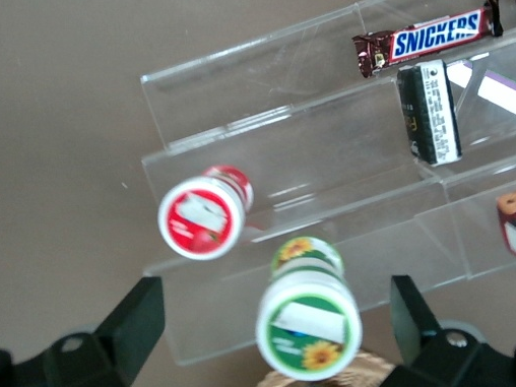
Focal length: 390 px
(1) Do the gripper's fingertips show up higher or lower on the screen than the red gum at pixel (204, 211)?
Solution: lower
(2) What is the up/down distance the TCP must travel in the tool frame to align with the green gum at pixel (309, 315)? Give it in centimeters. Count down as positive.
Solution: +4.0
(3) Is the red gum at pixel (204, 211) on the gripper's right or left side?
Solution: left
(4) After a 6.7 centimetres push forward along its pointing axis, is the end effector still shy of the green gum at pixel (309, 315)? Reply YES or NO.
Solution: NO
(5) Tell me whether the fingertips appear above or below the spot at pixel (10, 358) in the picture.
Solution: above
